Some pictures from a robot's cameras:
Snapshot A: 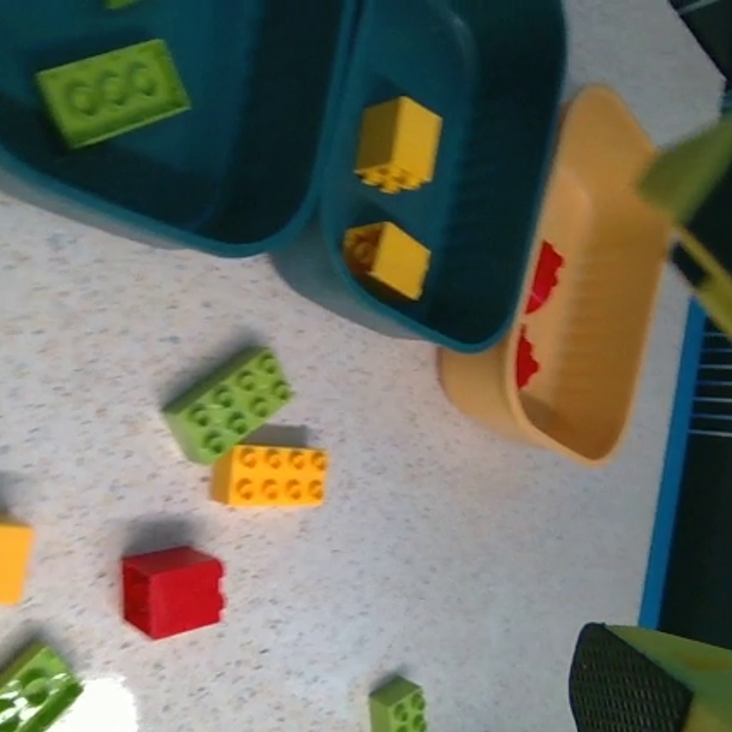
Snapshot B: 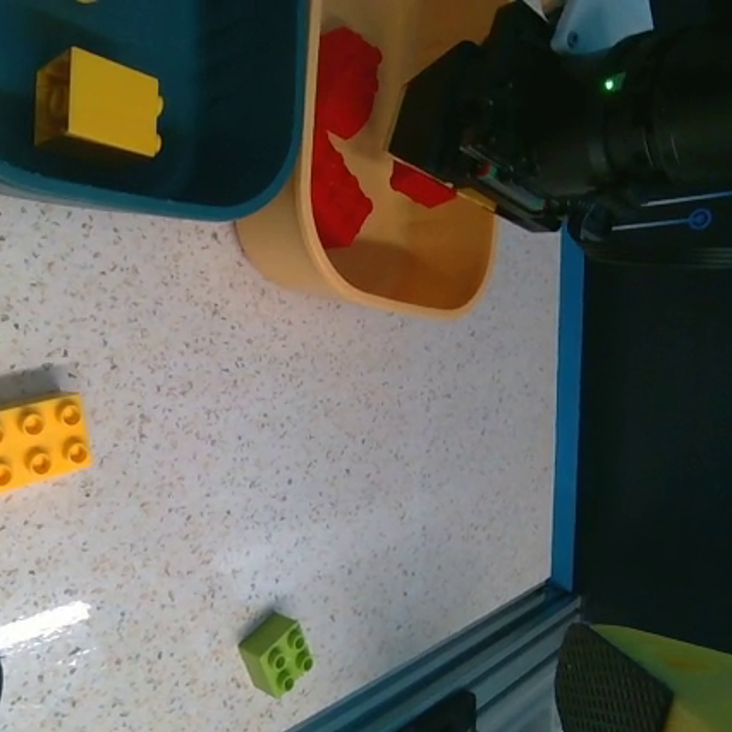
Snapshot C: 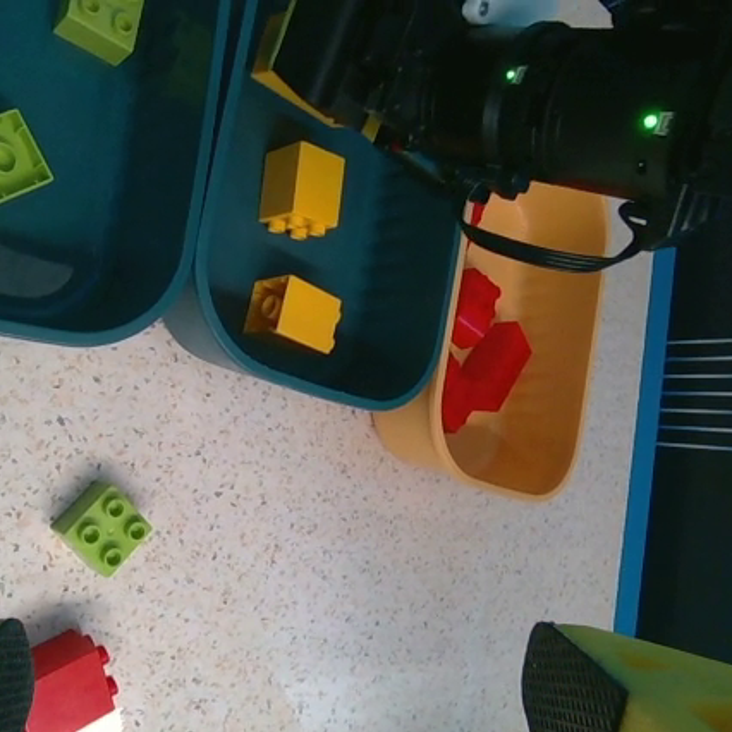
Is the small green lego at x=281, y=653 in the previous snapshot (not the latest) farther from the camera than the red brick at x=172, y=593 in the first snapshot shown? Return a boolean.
True

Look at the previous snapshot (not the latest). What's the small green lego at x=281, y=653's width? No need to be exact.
About 0.04m

